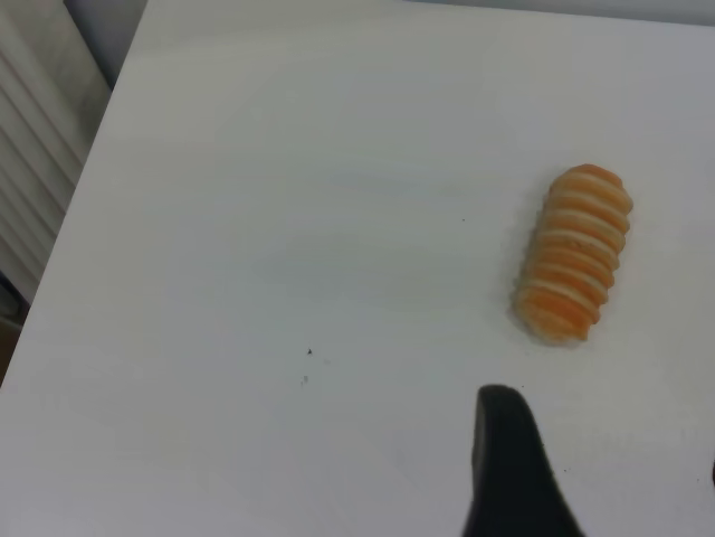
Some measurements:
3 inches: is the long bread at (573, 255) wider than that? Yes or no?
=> no
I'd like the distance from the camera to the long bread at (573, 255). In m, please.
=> The camera is 0.483 metres from the long bread at (573, 255).
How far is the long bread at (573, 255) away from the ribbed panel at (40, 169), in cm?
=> It's about 55.3 centimetres.
